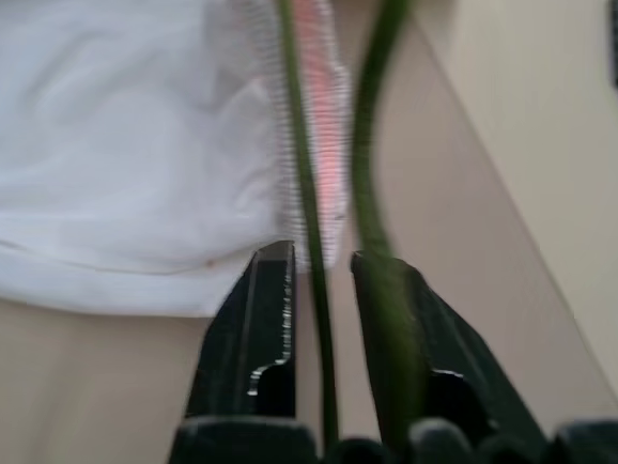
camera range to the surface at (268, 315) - 0.069 m
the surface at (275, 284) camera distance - 0.076 m
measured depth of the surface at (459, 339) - 0.070 m
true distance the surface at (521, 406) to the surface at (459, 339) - 0.013 m
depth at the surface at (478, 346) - 0.070 m
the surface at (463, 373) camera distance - 0.064 m
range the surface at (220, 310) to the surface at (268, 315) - 0.009 m
